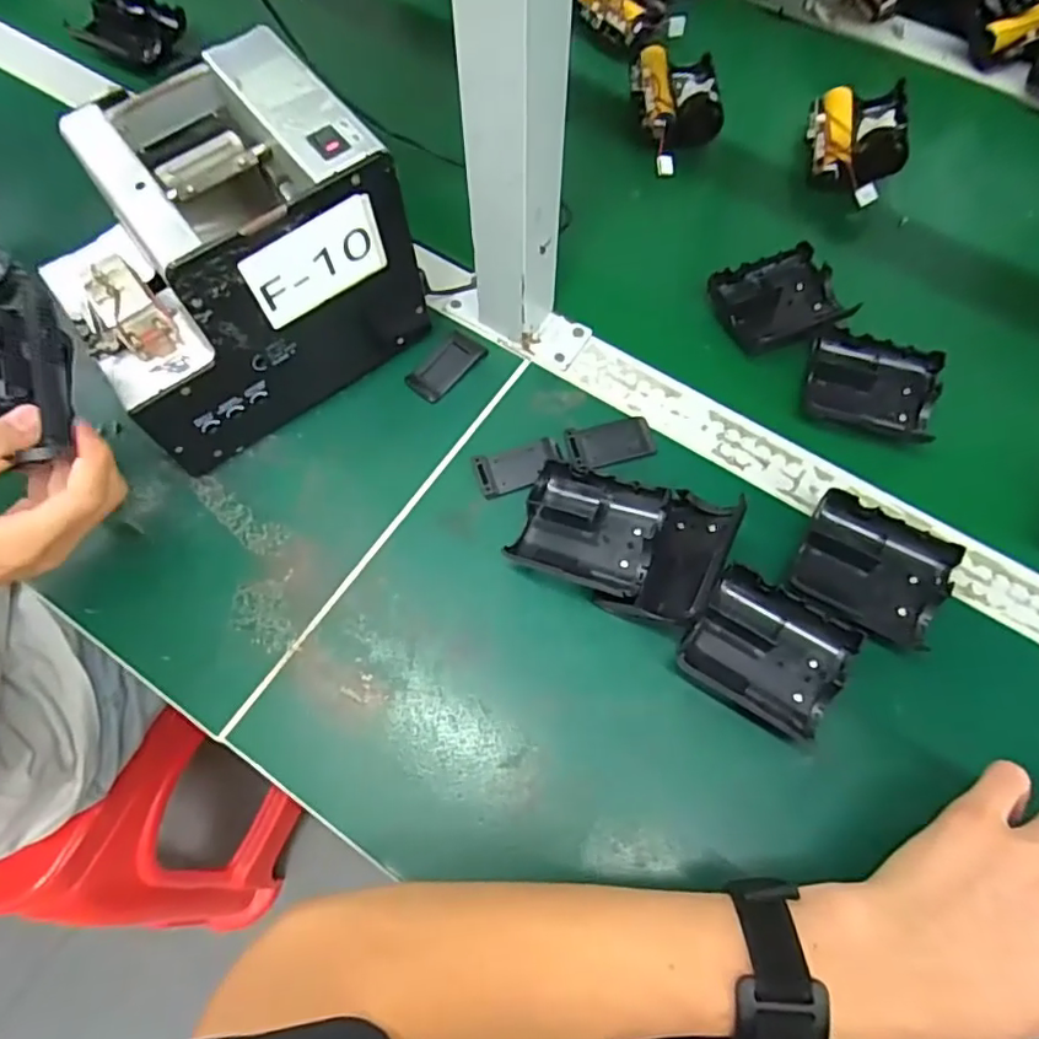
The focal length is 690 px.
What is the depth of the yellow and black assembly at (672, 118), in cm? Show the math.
Edge pixels: (641, 48), (674, 171)
True size ≈ 10.0 cm
Size in the image = √((674 - 641)² + (171 - 48)²) = 127 px
Distance = focal length × true size / size in the image = 690 × 10.0 / 127 = 54.3 cm
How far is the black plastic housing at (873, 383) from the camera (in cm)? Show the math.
Edge pixels: (807, 362), (941, 395)
True size ≈ 8.9 cm
Size in the image = √((941 - 807)² + (395 - 362)²) = 138 px
Distance = focal length × true size / size in the image = 690 × 8.9 / 138 = 44.5 cm
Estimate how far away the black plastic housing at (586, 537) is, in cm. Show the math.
Edge pixels: (526, 506), (652, 548)
True size ≈ 7.7 cm
Size in the image = √((652 - 526)² + (548 - 506)²) = 133 px
Distance = focal length × true size / size in the image = 690 × 7.7 / 133 = 39.9 cm
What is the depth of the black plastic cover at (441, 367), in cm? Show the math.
Edge pixels: (417, 394), (476, 341)
True size ≈ 5.4 cm
Size in the image = √((476 - 417)² + (394 - 341)²) = 79 px
Distance = focal length × true size / size in the image = 690 × 5.4 / 79 = 47.2 cm
